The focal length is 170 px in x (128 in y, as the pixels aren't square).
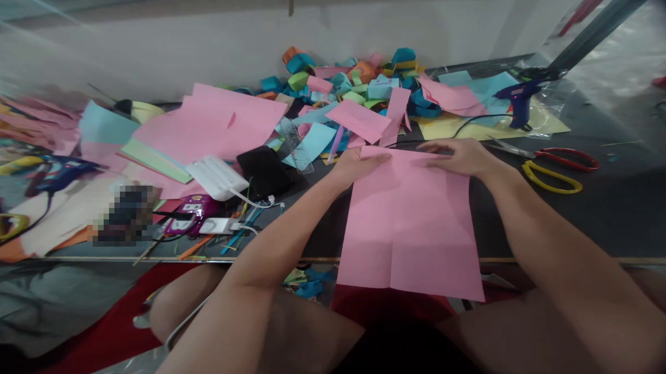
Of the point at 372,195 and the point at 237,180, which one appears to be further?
the point at 237,180

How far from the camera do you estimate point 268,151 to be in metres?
0.43

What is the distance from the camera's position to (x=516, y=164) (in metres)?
0.28

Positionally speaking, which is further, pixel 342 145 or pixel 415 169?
pixel 342 145

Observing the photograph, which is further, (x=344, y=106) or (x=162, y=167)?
(x=162, y=167)

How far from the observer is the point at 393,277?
0.25 m

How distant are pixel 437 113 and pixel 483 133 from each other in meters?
0.12

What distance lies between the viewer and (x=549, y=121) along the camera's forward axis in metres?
0.31

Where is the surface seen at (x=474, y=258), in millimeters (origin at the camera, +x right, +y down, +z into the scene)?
(213, 144, 228)

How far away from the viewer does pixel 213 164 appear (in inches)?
16.42

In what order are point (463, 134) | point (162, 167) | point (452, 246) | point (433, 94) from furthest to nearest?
point (162, 167) → point (433, 94) → point (463, 134) → point (452, 246)

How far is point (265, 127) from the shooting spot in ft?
1.56

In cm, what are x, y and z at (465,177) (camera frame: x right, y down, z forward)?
(24.2, -2.4, 28.2)

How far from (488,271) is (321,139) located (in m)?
0.82

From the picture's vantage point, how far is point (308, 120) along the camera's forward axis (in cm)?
44.1

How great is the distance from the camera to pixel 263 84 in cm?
53.8

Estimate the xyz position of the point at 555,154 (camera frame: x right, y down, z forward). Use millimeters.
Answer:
(432, -84, 275)

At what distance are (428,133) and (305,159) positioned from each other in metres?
0.29

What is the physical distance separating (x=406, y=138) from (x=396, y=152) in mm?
132

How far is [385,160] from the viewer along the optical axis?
286mm

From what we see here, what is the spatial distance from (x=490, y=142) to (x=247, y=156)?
0.53 meters

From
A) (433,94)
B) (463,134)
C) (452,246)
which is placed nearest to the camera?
(452,246)

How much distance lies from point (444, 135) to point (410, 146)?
8.8 cm
